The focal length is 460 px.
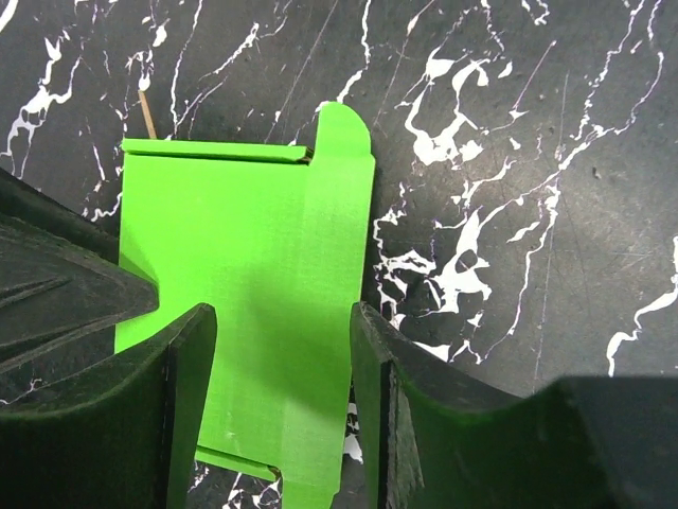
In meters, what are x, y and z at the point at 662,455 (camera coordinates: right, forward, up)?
(0.021, 0.032, -0.013)

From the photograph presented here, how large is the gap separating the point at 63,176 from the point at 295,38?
0.135 m

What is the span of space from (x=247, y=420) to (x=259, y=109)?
12.8 cm

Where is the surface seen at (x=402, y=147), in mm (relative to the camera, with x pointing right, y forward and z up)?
(24, 182, 42)

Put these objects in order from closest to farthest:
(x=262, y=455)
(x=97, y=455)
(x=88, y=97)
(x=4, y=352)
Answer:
(x=97, y=455), (x=4, y=352), (x=262, y=455), (x=88, y=97)

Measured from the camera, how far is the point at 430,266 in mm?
183

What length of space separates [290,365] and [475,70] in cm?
13.0

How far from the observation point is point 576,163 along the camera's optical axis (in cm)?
16.9

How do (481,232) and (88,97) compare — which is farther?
(88,97)

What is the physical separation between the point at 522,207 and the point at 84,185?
0.655ft

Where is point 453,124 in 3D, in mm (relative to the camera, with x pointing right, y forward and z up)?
(43, 177, 49)

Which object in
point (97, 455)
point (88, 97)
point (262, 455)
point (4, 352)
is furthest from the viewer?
point (88, 97)

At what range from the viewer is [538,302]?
0.175m

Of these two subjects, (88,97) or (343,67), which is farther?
(88,97)

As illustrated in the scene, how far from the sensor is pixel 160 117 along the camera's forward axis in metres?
0.206

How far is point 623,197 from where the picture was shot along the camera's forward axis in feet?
0.545

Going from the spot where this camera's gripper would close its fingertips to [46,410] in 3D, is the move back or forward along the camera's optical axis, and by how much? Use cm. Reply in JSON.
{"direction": "back", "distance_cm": 9.1}

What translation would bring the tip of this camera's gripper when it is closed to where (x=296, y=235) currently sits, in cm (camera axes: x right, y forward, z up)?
(0.3, 2.1, 2.6)

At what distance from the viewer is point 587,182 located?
0.168 m

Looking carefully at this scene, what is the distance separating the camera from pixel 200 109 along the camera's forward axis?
201 millimetres

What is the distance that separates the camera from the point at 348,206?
6.50 inches

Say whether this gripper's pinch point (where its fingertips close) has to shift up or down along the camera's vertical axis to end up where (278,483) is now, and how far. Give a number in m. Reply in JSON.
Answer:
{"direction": "down", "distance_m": 0.084}

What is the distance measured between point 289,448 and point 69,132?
18.3cm

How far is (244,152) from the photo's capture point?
0.558 feet

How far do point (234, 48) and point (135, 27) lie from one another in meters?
0.053

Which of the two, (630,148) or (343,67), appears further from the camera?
(343,67)

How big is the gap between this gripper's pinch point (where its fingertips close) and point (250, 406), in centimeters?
5.3
